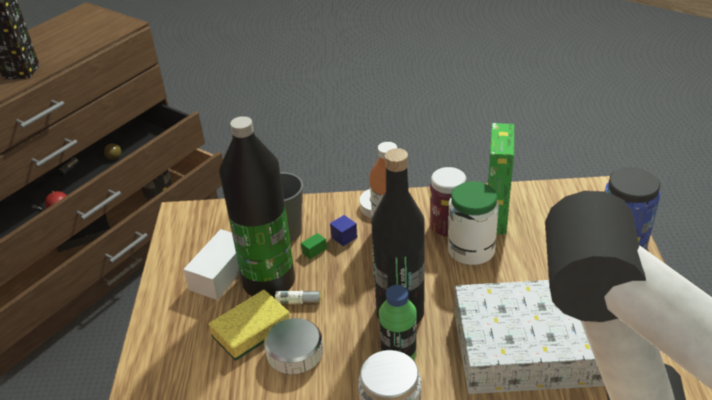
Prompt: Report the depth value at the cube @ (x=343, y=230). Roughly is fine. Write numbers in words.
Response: one hundred thirty-two centimetres

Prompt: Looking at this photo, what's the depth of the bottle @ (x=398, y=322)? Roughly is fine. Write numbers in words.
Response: one hundred seven centimetres

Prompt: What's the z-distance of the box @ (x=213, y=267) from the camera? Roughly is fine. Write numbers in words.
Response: one hundred twenty-four centimetres

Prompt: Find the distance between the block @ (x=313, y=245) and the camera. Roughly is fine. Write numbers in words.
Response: one hundred thirty-one centimetres

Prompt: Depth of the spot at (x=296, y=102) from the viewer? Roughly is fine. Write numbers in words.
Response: two hundred eighty-eight centimetres

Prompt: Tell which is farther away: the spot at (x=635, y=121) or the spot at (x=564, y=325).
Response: the spot at (x=635, y=121)

